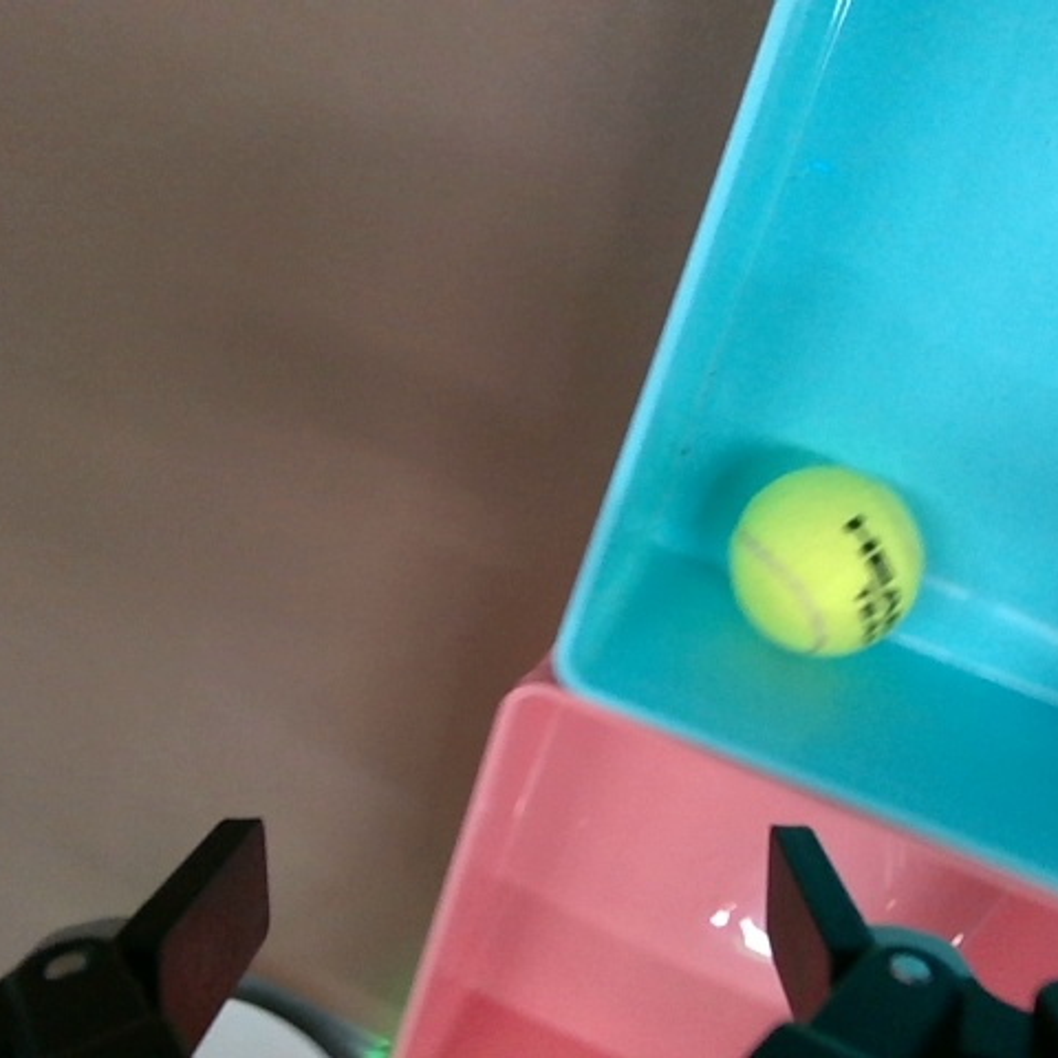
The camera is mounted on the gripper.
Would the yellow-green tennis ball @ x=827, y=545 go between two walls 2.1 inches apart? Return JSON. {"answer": false}
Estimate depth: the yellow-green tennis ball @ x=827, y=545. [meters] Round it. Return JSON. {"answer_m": 0.29}
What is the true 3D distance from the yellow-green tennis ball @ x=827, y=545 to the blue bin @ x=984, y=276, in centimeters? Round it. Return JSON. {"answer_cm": 11}
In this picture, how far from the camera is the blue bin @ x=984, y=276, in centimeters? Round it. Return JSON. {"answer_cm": 30}
